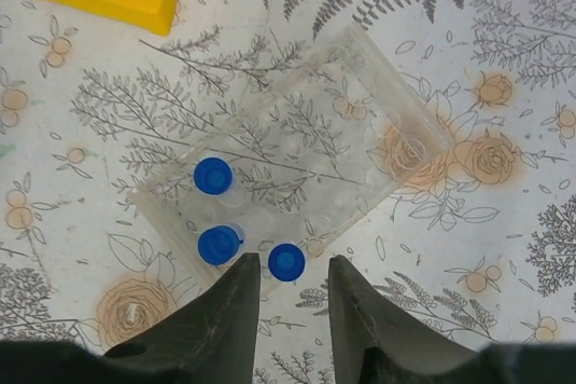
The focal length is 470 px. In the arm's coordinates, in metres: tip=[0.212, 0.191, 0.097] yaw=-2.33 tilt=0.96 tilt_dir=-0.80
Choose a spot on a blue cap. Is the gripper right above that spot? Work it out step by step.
Blue cap: at (286, 257)
Where the gripper would land: (292, 265)
Offset right in the image ≈ -0.002 m
Offset up in the image ≈ 0.002 m
Image right, in the arm's axes = (cos(yaw), sin(yaw)) = (cos(-2.33), sin(-2.33)) = (-0.688, -0.725)
Image up, in the arm's axes = (-sin(yaw), cos(yaw)) = (0.725, -0.688)
Move = offset right × image right + offset up × image up = -0.002 × (-0.688, -0.725) + 0.002 × (0.725, -0.688) = (0.003, 0.000) m
New position = tip + move = (0.212, 0.191) + (0.003, 0.000) = (0.215, 0.191) m
Distance to move = √(0.003² + 0.000²) = 0.003 m
Lined up (within 0.02 m)? 0.003 < 0.02, so yes
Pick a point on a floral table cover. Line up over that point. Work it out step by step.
Floral table cover: at (562, 235)
Where the gripper would land: (292, 265)
Offset right in the image ≈ 0.155 m
Offset up in the image ≈ 0.013 m
Image right, in the arm's axes = (cos(yaw), sin(yaw)) = (cos(-2.33), sin(-2.33)) = (-0.688, -0.725)
Image up, in the arm's axes = (-sin(yaw), cos(yaw)) = (0.725, -0.688)
Move = offset right × image right + offset up × image up = 0.155 × (-0.688, -0.725) + 0.013 × (0.725, -0.688) = (-0.097, -0.121) m
New position = tip + move = (0.212, 0.191) + (-0.097, -0.121) = (0.115, 0.070) m
Distance to move = √((-0.097)² + (-0.121)²) = 0.155 m
Lined up before moving (within 0.02 m)? 0.155 ≥ 0.02, so no
